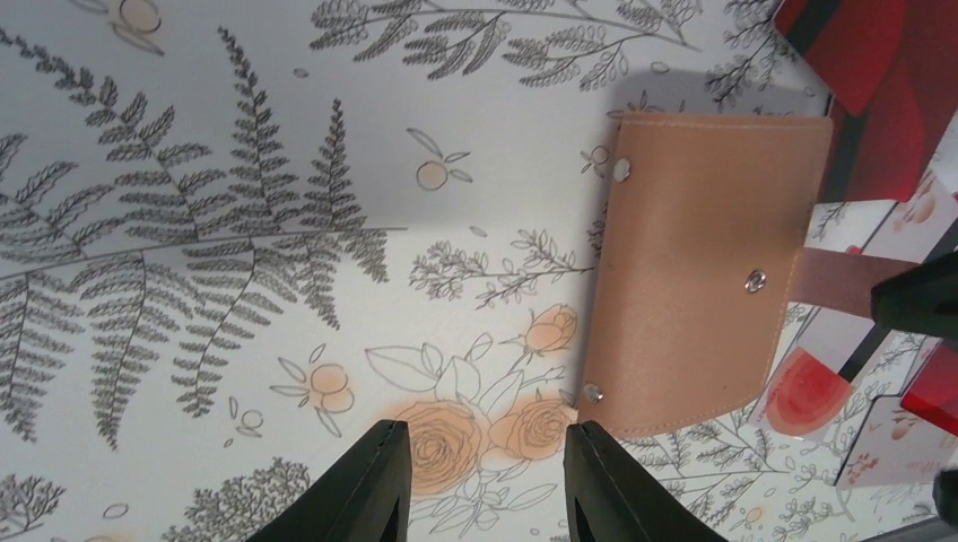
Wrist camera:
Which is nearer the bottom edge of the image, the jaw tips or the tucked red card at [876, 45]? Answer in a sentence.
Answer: The jaw tips are closer to the bottom edge than the tucked red card at [876, 45].
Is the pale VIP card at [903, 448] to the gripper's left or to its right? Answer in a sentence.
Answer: In the photo, the pale VIP card at [903, 448] is found to the right of the gripper.
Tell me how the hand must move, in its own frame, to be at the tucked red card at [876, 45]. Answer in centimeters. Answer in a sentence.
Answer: In the tool frame, the offset from the fingertips to the tucked red card at [876, 45] is 12.8 cm to the right, 7.1 cm up and 10.8 cm forward.
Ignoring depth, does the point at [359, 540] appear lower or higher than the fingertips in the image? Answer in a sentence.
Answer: In the image, the point at [359, 540] appears lower than the fingertips.
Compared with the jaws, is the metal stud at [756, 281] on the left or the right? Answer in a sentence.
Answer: To reach the metal stud at [756, 281], the hand has to go right.
